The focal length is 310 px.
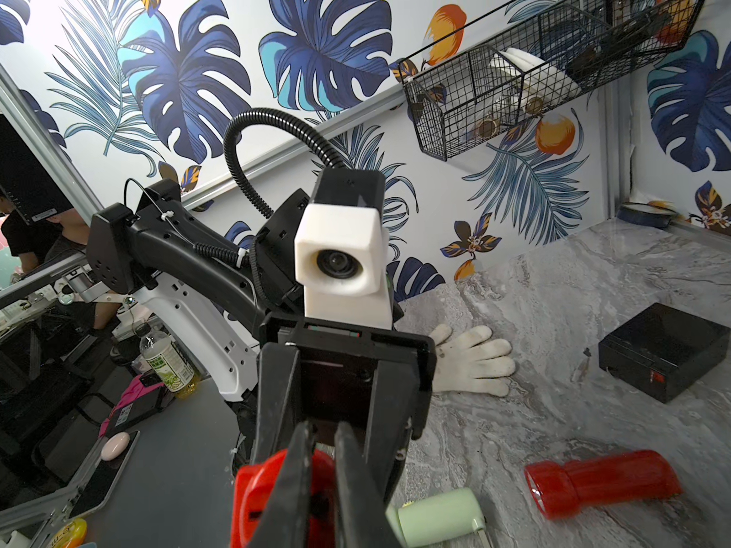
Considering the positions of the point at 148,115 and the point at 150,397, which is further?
the point at 150,397

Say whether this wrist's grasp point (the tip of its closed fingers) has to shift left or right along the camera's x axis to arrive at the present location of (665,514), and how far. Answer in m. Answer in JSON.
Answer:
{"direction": "right", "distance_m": 0.288}

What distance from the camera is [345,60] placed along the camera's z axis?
55.1 cm

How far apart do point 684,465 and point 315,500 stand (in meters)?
0.444

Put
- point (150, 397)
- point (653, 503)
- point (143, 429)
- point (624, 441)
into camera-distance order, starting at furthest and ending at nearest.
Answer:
point (150, 397), point (143, 429), point (624, 441), point (653, 503)

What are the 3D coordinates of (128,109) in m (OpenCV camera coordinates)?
(-0.448, -0.290, 0.521)

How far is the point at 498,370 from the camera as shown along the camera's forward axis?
49.7 centimetres

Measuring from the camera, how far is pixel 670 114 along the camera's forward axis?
608mm

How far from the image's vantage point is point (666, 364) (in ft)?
1.281

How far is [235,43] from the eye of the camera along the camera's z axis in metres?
0.510

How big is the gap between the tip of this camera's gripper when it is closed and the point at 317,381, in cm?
7.4

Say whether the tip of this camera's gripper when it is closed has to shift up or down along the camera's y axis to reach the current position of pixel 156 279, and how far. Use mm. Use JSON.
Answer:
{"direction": "up", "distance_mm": 43}

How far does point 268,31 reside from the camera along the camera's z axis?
1.679 feet

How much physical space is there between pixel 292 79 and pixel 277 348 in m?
0.547

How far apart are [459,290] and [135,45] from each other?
2.472ft

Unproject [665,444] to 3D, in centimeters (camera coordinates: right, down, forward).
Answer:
(31.3, 16.7, 37.3)

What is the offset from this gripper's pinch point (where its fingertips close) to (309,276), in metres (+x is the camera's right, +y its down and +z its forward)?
(-0.016, -0.048, 0.052)

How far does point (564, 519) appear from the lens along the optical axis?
0.345 m

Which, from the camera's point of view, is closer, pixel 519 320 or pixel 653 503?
pixel 653 503

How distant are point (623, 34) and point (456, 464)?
0.640 m

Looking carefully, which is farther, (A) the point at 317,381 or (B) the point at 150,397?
(B) the point at 150,397

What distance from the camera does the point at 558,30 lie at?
552 millimetres

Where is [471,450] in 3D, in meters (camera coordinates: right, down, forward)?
(0.133, 0.213, 0.422)

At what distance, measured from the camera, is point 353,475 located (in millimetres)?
73

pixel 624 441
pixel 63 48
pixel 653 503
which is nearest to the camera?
pixel 653 503

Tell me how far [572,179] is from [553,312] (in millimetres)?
337

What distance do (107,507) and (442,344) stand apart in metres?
0.682
